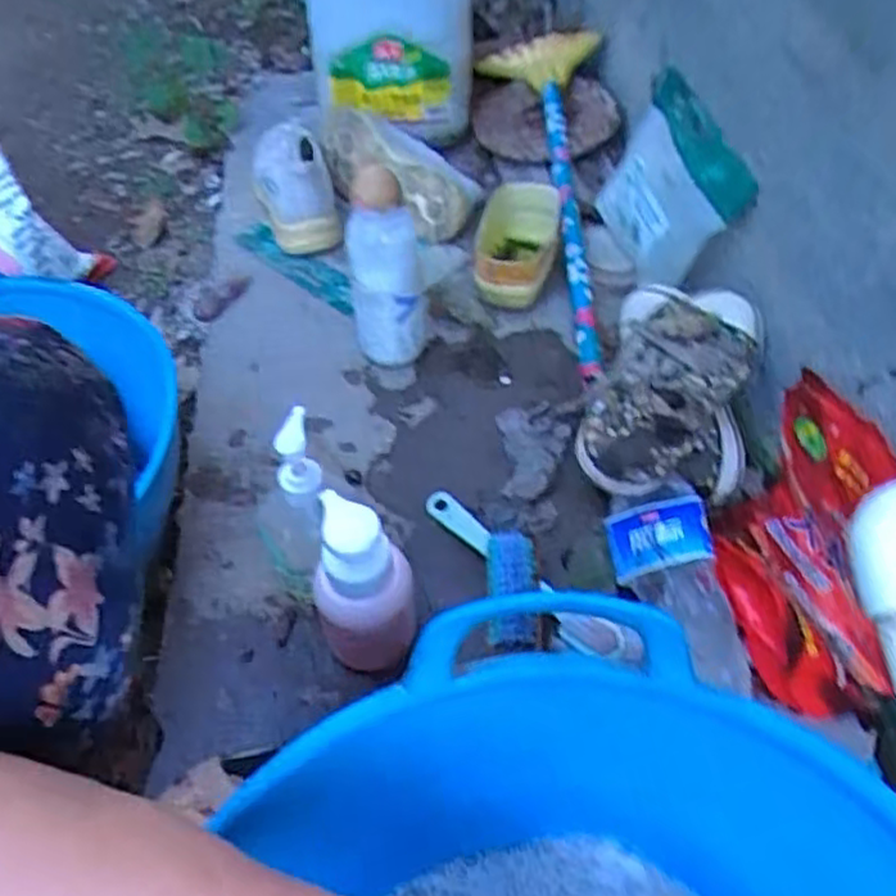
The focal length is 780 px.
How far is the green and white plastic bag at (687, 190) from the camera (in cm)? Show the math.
Edge pixels: (655, 76), (750, 208)
Physical span ~ 16.6 cm
Span in the image = sqrt((750 - 655)**2 + (208 - 76)**2) = 163 px
Depth = focal length * physical span / span in the image = 780 * 16.6 / 163 = 79.4 cm
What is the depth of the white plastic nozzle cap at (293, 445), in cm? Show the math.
Edge pixels: (292, 407), (316, 494)
Physical span ~ 6.2 cm
Span in the image = sqrt((316 - 292)**2 + (494 - 407)**2) = 90 px
Depth = focal length * physical span / span in the image = 780 * 6.2 / 90 = 53.7 cm
